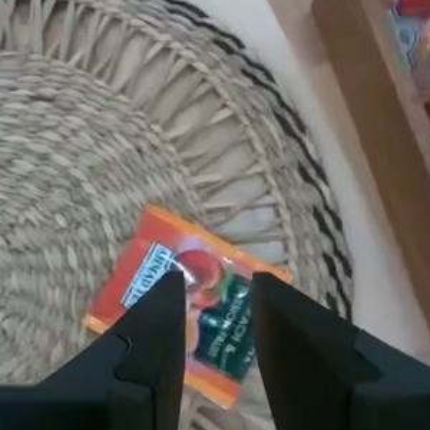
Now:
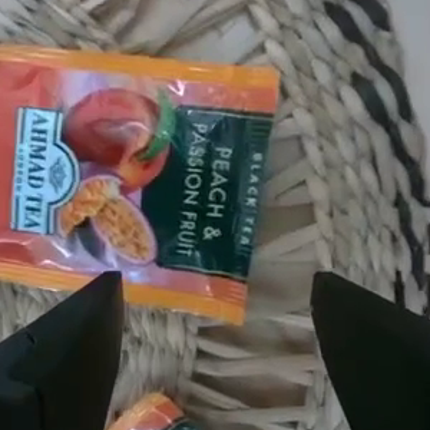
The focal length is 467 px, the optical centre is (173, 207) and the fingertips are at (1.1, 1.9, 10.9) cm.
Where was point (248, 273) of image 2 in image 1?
[242, 380]
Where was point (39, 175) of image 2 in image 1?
[149, 280]
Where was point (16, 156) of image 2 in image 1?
[141, 265]
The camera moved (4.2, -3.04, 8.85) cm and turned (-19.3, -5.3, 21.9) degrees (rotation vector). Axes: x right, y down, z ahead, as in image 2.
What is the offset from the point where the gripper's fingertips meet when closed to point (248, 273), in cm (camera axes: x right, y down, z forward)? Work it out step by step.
Same point in image 1: (242, 380)
Lens distortion: small
With the camera's turn undone = (242, 380) rotated by (19.3, 5.3, -21.9) degrees = (310, 176)
Parallax in y = 176 − 273 = -97 px
Pixels from centre = 176 − 207 = -31 px
Depth = (focal length × move down − pixels from centre × move ahead) / parallax = (467 × (-3.04) − (-31) × 8.85) / (-97) = (-1419.68 − (-274.35)) / (-97) = -1145.33 / (-97) = 11.8 cm
Right of the camera = (x − centre x) × depth / focal length = (248 − 173) × 11.8 / 467 = 1.9 cm
Down from the camera = (y − centre y) × depth / focal length = (273 − 207) × 11.8 / 467 = 1.7 cm
Offset = (right, down, depth) − fingertips = (1.9, 1.7, 11.8) − (1.1, 1.9, 10.9) = (0.8, -0.2, 0.9) cm
Is that point where the fingertips would close? maybe
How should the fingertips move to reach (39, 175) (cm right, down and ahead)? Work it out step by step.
Same point in image 1: (149, 280)
Lens distortion: small
With the camera's turn undone = (149, 280) rotated by (19.3, 5.3, -21.9) degrees = (191, 120)
Parallax in x = 191 − 39 = 152 px
Pixels from centre = 191 − 173 = 18 px
Depth = (focal length × move right − pixels from centre × move ahead) / parallax = (467 × 4.2 − 18 × 8.85) / 152 = (1961.4 − 159.3) / 152 = 1802.1 / 152 = 11.9 cm
Right of the camera = (x − centre x) × depth / focal length = (39 − 173) × 11.9 / 467 = -3.4 cm
Down from the camera = (y − centre y) × depth / focal length = (175 − 207) × 11.9 / 467 = -0.8 cm
Offset = (right, down, depth) − fingertips = (-3.4, -0.8, 11.9) − (1.1, 1.9, 10.9) = (-4.5, -2.7, 1.0) cm
Is that point where the fingertips would close? no
